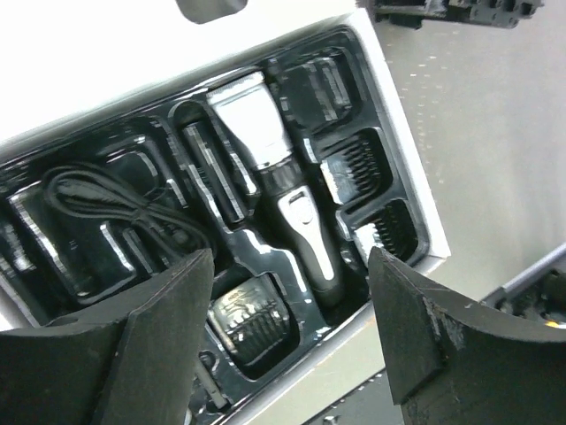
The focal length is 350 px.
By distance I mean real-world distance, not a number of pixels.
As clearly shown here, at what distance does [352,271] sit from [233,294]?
96mm

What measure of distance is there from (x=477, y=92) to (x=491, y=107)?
0.029 meters

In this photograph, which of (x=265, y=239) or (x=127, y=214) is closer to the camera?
(x=127, y=214)

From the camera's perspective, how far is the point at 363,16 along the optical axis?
0.232 metres

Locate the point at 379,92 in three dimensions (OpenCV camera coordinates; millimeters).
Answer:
(67, -87, 250)

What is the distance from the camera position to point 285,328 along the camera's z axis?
0.784 ft

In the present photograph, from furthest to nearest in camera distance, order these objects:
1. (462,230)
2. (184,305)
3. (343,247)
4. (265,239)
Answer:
(462,230), (343,247), (265,239), (184,305)

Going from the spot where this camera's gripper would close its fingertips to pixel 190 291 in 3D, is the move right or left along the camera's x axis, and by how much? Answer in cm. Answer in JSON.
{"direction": "left", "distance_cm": 3.4}

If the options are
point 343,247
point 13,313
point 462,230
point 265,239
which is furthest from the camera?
point 462,230

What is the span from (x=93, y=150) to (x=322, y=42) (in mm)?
159

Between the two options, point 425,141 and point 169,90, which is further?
point 425,141

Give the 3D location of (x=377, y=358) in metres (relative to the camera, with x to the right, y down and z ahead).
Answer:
(0.090, 0.145, 0.345)

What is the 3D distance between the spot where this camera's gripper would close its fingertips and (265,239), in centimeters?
8.2

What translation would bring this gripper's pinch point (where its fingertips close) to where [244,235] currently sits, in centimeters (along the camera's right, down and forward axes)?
(-2.8, -0.5, 7.2)

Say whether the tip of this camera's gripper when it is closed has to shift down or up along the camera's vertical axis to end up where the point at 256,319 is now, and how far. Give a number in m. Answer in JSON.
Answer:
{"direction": "down", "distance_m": 0.052}

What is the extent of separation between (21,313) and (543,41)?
579 mm

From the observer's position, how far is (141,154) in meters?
0.204

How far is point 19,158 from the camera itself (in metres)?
0.177

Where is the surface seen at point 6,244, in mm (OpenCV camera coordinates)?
(-144, 16, 175)

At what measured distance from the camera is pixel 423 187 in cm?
27.1

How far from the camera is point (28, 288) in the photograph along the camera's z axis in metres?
0.177

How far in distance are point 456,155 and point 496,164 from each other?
0.228ft

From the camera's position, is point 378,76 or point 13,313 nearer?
point 13,313

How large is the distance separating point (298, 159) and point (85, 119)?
128 mm

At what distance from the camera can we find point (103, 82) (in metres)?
0.171

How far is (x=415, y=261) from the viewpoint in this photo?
0.284 meters

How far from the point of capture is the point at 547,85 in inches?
17.09
